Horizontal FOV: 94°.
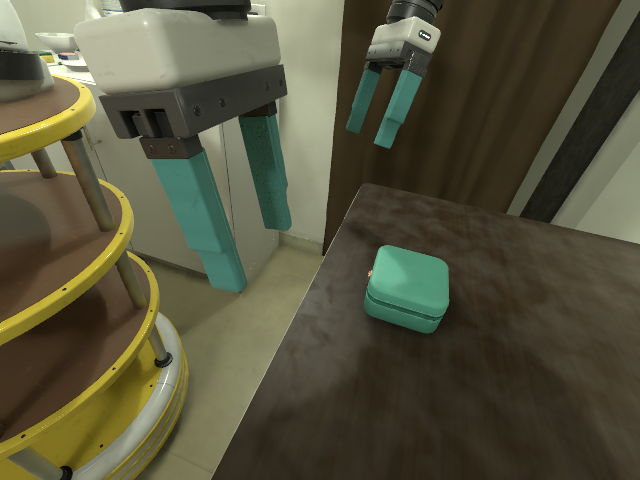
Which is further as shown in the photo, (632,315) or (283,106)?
(283,106)

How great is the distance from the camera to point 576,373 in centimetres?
33.9

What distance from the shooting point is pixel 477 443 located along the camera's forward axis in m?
0.273

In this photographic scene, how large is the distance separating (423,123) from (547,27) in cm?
38.4

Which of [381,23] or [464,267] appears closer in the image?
[464,267]

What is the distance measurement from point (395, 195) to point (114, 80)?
57.3 centimetres

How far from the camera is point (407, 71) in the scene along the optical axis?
379 millimetres

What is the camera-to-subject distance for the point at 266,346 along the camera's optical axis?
45.29 inches

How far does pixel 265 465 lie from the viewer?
0.246 m

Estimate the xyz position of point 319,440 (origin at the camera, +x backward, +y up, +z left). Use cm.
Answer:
(-26.4, -17.8, 0.0)

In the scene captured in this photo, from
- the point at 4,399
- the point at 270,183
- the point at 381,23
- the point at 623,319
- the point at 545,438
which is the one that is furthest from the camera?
the point at 381,23

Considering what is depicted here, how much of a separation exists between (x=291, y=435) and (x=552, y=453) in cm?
23.8

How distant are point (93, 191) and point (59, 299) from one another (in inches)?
7.46

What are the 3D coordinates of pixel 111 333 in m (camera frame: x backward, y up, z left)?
(-0.654, -0.205, 0.458)

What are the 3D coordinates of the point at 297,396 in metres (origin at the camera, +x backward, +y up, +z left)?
(-0.292, -0.154, 0.022)

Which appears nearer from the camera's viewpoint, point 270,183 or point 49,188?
point 270,183

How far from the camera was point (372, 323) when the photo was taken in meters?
0.370

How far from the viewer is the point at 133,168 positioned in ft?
3.578

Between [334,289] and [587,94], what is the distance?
4.499 feet

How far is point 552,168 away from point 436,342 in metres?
1.240

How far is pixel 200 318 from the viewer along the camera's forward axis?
122.5cm

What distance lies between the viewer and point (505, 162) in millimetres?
1037

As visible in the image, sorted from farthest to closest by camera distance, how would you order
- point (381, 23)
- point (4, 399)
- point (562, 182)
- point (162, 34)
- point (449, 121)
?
point (562, 182)
point (449, 121)
point (381, 23)
point (4, 399)
point (162, 34)
